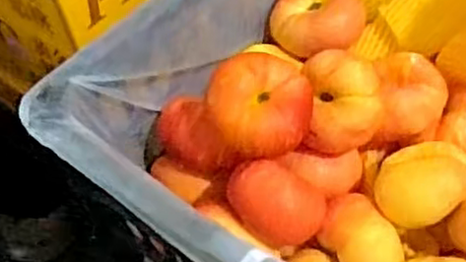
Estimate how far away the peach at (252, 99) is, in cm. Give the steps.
Endpoints: (205, 105), (313, 105)
True size: about 7.7 cm
Size in pixels = 313 - 205 = 108 px
Focal length: about 700 px
Distance = focal length * true size / size in pixels = 700 * 7.7 / 108 = 49.9 cm
